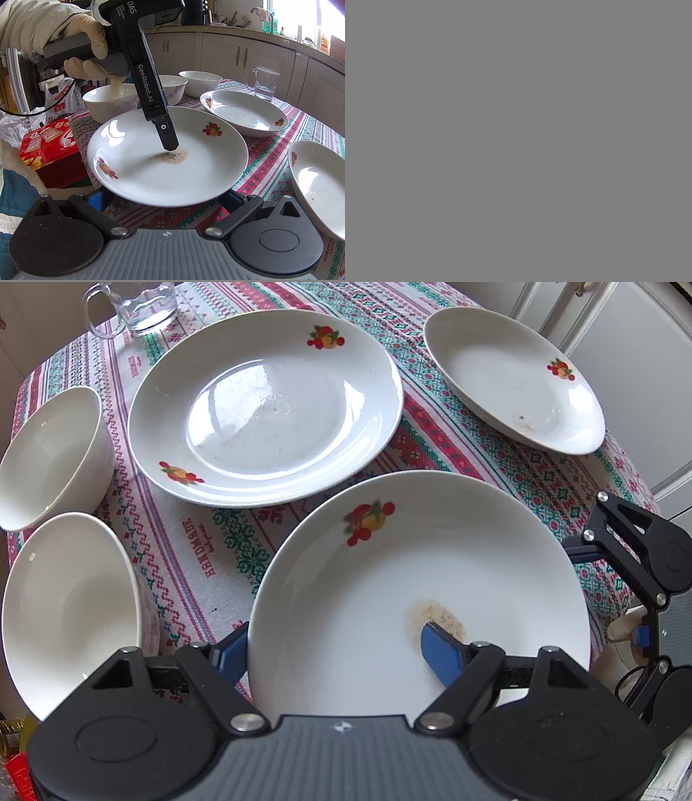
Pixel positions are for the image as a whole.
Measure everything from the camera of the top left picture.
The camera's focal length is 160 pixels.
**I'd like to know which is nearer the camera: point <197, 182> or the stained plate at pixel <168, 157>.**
point <197, 182>

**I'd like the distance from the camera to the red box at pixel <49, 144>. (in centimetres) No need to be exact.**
44 cm

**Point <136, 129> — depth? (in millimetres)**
203 mm

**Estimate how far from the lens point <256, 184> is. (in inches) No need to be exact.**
7 in

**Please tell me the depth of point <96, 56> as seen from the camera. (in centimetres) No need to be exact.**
15 cm

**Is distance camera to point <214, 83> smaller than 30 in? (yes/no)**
yes

